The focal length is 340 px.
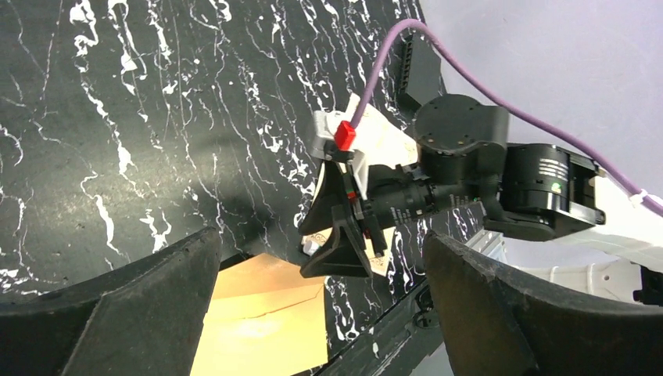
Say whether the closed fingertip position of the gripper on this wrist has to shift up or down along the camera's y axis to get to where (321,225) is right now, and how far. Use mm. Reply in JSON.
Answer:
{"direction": "down", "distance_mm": 24}

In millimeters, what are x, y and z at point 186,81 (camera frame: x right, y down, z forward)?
(-171, -135, 413)

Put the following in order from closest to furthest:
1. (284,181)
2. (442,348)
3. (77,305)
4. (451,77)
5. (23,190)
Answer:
(77,305), (23,190), (284,181), (442,348), (451,77)

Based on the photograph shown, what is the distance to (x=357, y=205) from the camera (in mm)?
306

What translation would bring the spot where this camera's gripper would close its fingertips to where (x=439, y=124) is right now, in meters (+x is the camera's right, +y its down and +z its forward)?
(0.092, -0.069, 0.114)

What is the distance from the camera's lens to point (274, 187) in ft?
1.547

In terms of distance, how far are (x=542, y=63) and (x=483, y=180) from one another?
0.570 meters

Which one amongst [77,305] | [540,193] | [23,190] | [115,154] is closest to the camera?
[77,305]

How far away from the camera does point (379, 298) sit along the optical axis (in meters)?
0.570

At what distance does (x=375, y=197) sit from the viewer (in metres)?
0.324

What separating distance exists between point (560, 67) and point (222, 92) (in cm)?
66.3

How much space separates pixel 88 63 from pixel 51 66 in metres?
0.032

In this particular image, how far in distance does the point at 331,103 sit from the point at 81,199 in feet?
1.244

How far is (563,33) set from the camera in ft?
2.151

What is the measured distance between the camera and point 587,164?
0.297 meters

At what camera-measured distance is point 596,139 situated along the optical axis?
667 millimetres

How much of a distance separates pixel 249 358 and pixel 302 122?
1.092 feet

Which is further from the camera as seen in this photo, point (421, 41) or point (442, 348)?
point (421, 41)

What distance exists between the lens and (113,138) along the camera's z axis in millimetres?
354

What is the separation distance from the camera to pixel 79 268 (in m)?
0.320

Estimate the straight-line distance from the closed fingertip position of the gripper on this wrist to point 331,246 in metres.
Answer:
0.187

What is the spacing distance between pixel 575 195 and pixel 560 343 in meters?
0.287

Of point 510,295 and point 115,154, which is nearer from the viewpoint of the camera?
point 510,295

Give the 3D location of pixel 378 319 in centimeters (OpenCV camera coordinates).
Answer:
(9.0, 21.6, 56.6)

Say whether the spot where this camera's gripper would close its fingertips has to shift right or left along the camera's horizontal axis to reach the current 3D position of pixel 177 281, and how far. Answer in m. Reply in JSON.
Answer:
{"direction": "left", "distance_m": 0.044}

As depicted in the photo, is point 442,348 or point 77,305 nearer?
point 77,305

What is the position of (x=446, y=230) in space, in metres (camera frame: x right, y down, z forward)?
(0.262, 0.085, 0.728)
